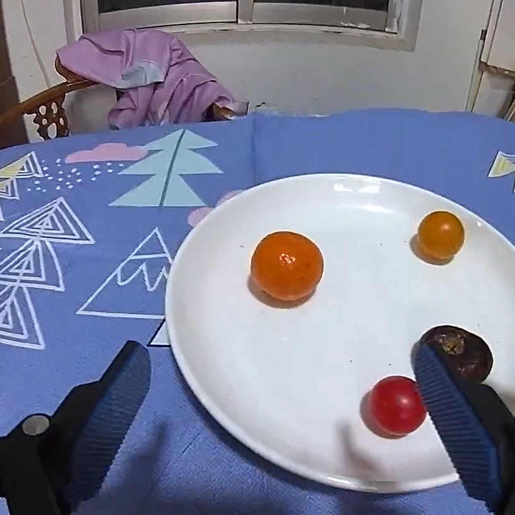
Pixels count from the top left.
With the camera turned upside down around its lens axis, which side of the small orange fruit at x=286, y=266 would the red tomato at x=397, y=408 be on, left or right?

left

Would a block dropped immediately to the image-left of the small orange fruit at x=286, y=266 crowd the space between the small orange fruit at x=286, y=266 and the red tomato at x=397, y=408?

no

